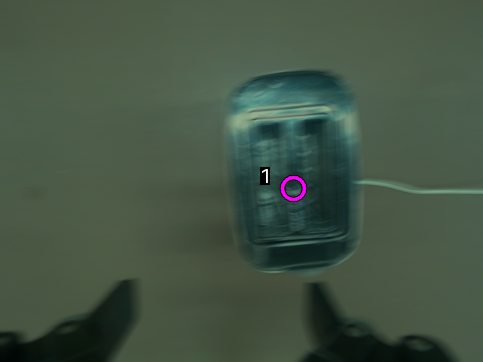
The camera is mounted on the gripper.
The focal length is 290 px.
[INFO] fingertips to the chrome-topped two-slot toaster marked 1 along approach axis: 8 inches
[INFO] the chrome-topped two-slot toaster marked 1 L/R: Right
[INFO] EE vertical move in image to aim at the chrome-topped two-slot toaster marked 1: Up
